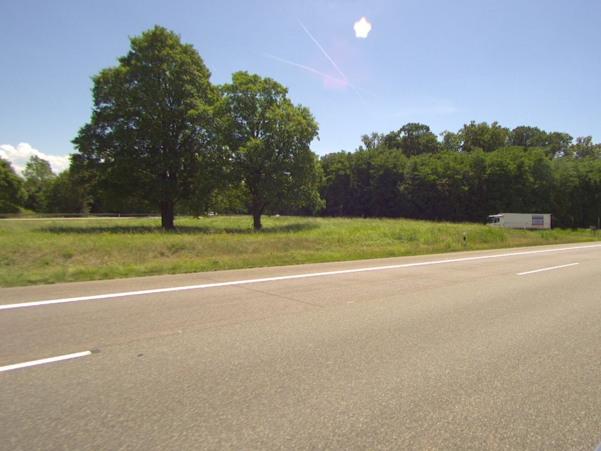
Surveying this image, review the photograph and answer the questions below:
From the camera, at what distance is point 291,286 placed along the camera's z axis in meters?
9.38

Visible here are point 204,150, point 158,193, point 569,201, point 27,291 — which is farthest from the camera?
point 569,201

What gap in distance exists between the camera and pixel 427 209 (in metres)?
77.3

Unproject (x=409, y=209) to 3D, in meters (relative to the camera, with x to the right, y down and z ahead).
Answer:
(22.10, -3.11, 78.93)

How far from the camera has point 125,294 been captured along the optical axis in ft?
27.5

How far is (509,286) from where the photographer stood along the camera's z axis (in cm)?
924

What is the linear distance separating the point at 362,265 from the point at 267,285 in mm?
5534

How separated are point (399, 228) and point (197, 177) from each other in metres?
20.5

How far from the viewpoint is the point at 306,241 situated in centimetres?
2200

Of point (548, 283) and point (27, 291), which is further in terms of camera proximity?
point (548, 283)

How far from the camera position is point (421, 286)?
9.29 m

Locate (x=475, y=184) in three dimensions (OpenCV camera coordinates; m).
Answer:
(34.28, -7.74, 75.91)

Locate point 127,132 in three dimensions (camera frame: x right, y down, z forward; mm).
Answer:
(-13561, -7049, 31430)

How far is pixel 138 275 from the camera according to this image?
452 inches

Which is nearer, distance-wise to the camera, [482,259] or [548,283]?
[548,283]

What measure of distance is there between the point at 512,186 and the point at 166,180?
224ft

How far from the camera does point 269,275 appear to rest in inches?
454

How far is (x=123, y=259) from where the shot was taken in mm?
14617

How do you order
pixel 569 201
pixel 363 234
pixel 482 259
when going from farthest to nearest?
pixel 569 201 → pixel 363 234 → pixel 482 259

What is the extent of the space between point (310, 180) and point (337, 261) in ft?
66.6

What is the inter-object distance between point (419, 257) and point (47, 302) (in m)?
13.9

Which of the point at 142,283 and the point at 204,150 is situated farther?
the point at 204,150

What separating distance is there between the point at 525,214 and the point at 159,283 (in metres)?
66.9
